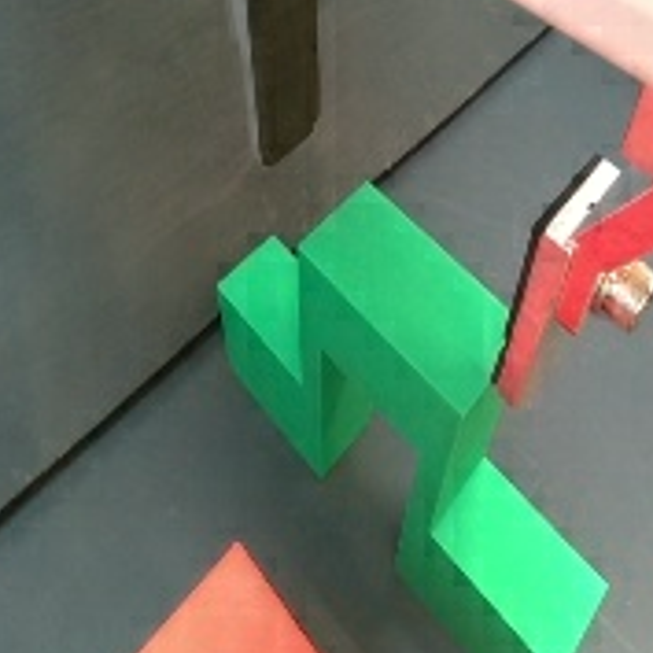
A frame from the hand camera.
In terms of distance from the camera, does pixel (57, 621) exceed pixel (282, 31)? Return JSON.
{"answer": true}

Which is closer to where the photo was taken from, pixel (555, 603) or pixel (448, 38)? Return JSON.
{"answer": "pixel (555, 603)"}

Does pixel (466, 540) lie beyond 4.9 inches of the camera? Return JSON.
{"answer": true}

